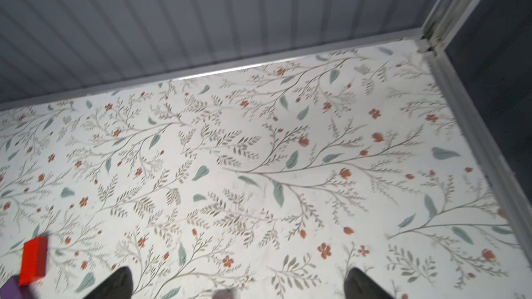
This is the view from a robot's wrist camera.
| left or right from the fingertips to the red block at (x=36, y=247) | Left. |
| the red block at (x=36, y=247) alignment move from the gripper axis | Left 328 mm; down 187 mm. |
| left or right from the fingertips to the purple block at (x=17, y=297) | Left. |
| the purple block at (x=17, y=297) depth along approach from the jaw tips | 131 mm. |
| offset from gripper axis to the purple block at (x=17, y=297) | Left 330 mm; down 226 mm. |
